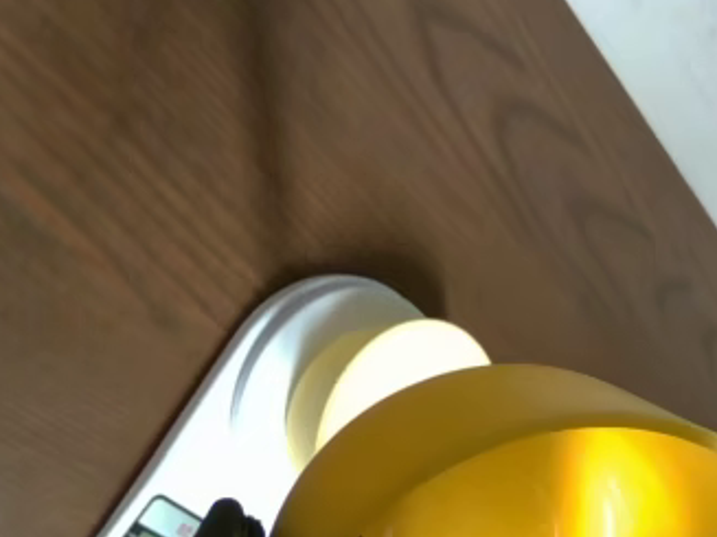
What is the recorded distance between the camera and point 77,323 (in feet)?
1.06

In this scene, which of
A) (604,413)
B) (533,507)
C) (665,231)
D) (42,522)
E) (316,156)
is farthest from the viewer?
(665,231)

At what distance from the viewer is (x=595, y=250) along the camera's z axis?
561 millimetres

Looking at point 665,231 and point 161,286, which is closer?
point 161,286

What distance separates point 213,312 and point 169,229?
0.05 metres

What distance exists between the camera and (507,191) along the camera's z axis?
49.6 cm

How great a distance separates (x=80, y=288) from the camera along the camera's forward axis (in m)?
0.32

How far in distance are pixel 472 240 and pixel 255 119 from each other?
176 millimetres

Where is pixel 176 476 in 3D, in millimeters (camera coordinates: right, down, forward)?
(-89, 101, 336)

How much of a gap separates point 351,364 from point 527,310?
23.1 centimetres

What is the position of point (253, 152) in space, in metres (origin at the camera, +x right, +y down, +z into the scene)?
(-0.056, -0.061, 0.374)

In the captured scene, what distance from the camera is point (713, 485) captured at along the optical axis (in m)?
0.10

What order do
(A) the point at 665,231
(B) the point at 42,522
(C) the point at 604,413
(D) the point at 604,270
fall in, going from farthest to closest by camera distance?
(A) the point at 665,231 → (D) the point at 604,270 → (B) the point at 42,522 → (C) the point at 604,413

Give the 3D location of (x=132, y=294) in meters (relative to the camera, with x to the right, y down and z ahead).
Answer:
(-0.111, 0.013, 0.338)

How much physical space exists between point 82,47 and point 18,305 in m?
0.12

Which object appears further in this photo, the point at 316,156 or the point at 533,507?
the point at 316,156

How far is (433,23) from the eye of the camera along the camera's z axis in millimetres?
444

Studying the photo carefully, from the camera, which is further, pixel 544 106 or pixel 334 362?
pixel 544 106

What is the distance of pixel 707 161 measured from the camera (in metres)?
0.60

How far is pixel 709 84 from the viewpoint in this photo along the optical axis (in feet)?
1.75

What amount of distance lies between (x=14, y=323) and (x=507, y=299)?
1.064 feet

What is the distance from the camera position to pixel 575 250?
1.792ft

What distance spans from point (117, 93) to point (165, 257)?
82 millimetres
